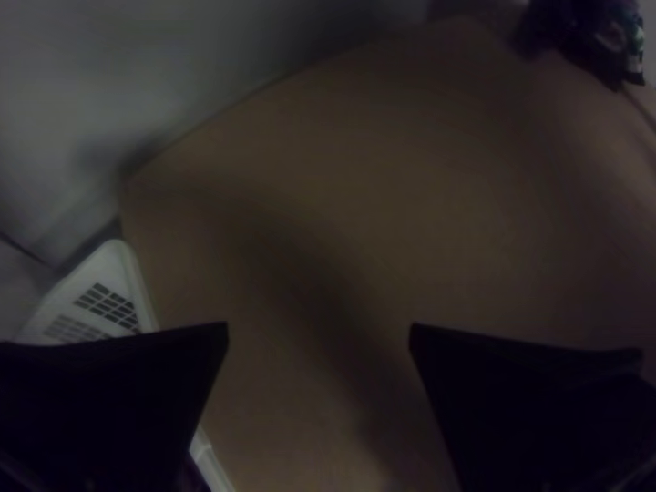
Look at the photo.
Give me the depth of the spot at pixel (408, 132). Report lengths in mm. The distance between the lens and the spot at pixel (408, 132) is 399 millimetres.
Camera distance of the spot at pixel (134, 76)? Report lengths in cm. The distance between the lens and the spot at pixel (134, 76) is 43.4 centimetres.
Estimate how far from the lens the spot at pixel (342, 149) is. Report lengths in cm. The depth of the spot at pixel (342, 149) is 40.3 centimetres.
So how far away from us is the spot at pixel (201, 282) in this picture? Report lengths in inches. Measured from the camera, the spot at pixel (201, 282) is 13.9 inches away.
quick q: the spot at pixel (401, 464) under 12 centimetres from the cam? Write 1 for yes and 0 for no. 0
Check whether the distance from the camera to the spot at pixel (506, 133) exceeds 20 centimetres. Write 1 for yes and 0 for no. 1
